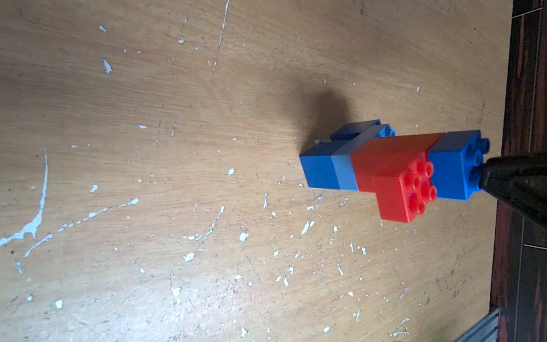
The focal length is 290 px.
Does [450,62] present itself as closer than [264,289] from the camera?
No

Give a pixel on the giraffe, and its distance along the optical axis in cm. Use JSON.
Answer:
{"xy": [390, 172], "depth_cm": 19.7}

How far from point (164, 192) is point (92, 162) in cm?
5.0

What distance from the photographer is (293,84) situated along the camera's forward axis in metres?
0.284

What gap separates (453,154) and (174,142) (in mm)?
183

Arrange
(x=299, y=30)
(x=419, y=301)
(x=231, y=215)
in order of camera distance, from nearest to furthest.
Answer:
1. (x=231, y=215)
2. (x=299, y=30)
3. (x=419, y=301)

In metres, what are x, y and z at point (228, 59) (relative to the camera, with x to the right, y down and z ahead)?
(-0.037, -0.082, 0.237)

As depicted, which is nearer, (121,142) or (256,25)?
(121,142)

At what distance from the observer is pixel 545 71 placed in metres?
0.674

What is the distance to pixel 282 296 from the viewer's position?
0.280 meters

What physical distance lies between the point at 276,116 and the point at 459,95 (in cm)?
40.7

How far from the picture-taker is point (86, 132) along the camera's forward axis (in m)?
0.172

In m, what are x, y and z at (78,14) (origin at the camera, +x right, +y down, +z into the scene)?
(-0.116, -0.086, 0.169)

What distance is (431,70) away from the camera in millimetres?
461

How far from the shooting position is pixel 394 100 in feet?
1.313

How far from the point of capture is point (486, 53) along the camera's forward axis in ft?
1.970

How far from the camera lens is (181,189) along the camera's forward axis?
0.212m

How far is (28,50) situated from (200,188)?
0.420 ft
